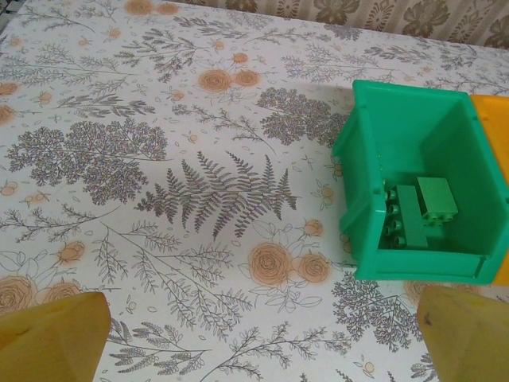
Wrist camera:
Query: How big is the sideways gap from the hand to the green bin at (374, 215), and which way?
(A) 0.087 m to the left (B) 0.087 m to the right
Result: B
